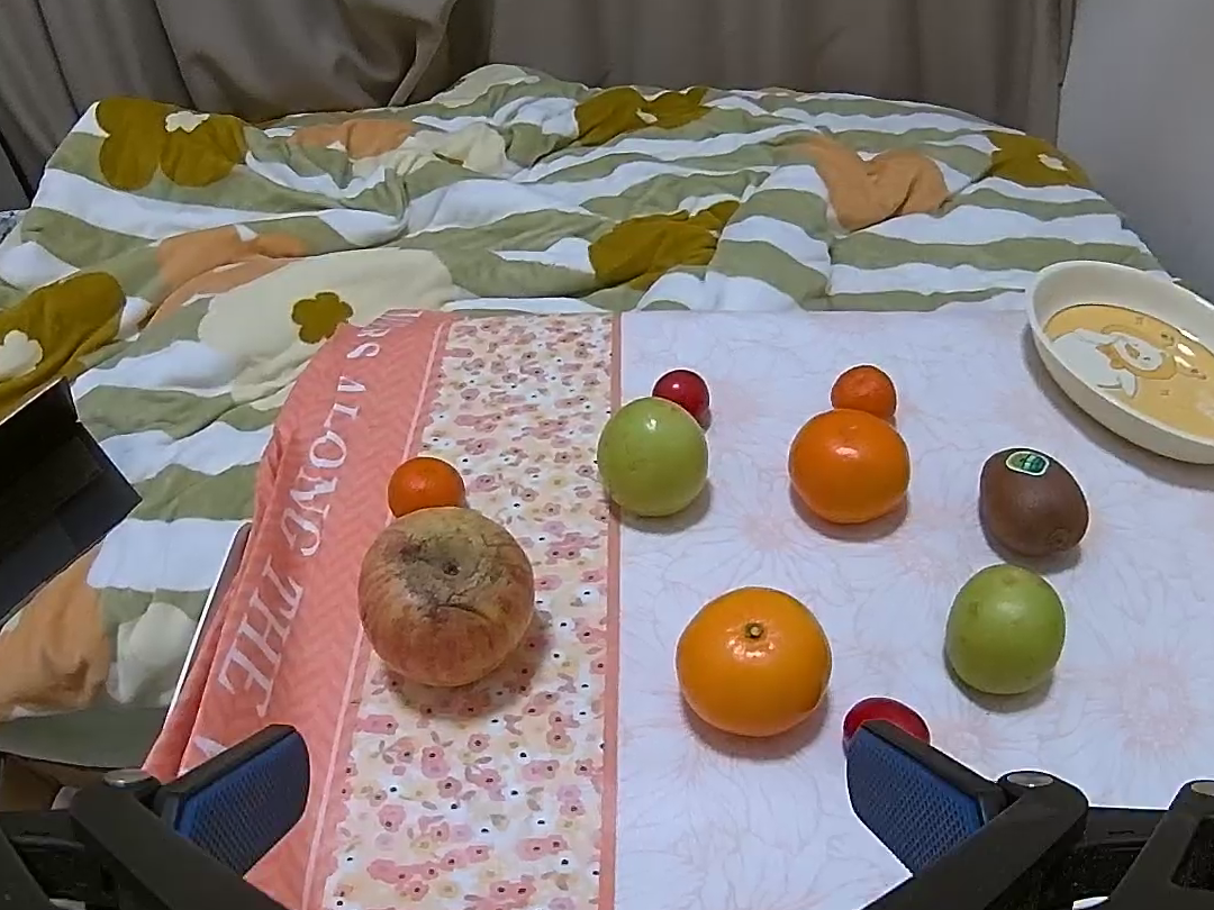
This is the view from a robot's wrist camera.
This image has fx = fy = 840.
How wide is the small orange at pixel column 751, row 663 from the gripper's point of view (centimeters)? Answer in JSON. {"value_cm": 5.8}
In terms of distance to the camera, which is greater: the small orange at pixel column 751, row 663 or the striped quilt at pixel column 183, row 253? Answer in JSON. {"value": "striped quilt"}
